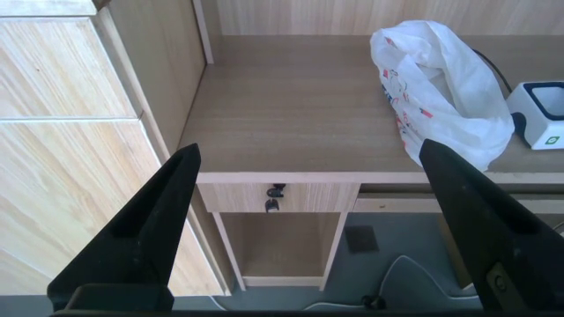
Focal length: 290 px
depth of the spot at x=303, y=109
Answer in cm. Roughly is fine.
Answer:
56
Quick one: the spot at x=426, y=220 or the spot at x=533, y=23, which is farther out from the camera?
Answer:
spot at x=426, y=220
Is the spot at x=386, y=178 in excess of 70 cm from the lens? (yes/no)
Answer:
No.
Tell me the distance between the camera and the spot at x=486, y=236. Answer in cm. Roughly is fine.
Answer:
9
